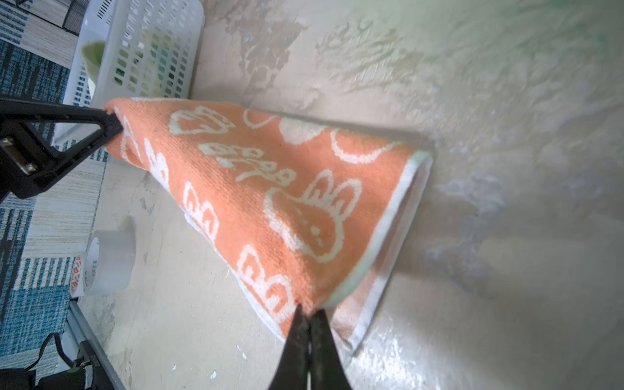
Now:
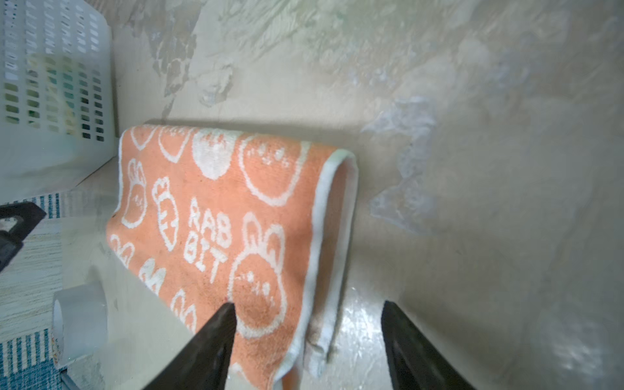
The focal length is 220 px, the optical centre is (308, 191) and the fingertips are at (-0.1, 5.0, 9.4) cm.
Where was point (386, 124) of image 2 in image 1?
[457, 191]
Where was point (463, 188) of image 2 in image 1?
[517, 267]
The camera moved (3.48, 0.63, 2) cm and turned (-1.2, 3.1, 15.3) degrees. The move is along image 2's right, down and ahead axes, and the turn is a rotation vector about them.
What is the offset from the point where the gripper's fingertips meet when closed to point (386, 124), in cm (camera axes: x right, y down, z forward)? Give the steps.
Same point in image 1: (457, 191)
Lens distortion: small
Without the rotation = (457, 191) rotated by (1.2, -3.1, -15.3) degrees = (435, 150)
Parallax in x = 435 - 386 = 49 px
Pixels from centre = 435 - 308 = 127 px
Depth = (focal length * move right - pixels from centre * move ahead) / parallax = (220 * 3.48 - 127 * 2) / 49 = (765.6 - 254) / 49 = 511.6 / 49 = 10.4 cm
Right of the camera ~ 3.7 cm
Down from the camera ~ -3.0 cm
From the fingertips = (right, down, depth) - fingertips = (3.7, -3.0, 10.4) - (-0.1, 5.0, 9.4) = (3.8, -8.0, 1.0) cm
Between the fingers? no
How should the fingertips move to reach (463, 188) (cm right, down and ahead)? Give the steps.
Same point in image 1: (517, 267)
Lens distortion: small
Without the rotation = (517, 267) rotated by (1.2, -3.1, -15.3) degrees = (506, 205)
Parallax in x = 506 - 463 = 43 px
Pixels from centre = 506 - 308 = 198 px
Depth = (focal length * move right - pixels from centre * move ahead) / parallax = (220 * 3.48 - 198 * 2) / 43 = (765.6 - 396) / 43 = 369.6 / 43 = 8.6 cm
Right of the camera = (x - centre x) * depth / focal length = (463 - 308) * 8.6 / 220 = 6.1 cm
Down from the camera = (y - centre y) * depth / focal length = (188 - 191) * 8.6 / 220 = -0.1 cm
From the fingertips = (right, down, depth) - fingertips = (6.1, -0.1, 8.6) - (-0.1, 5.0, 9.4) = (6.2, -5.1, -0.8) cm
Between the fingers? no
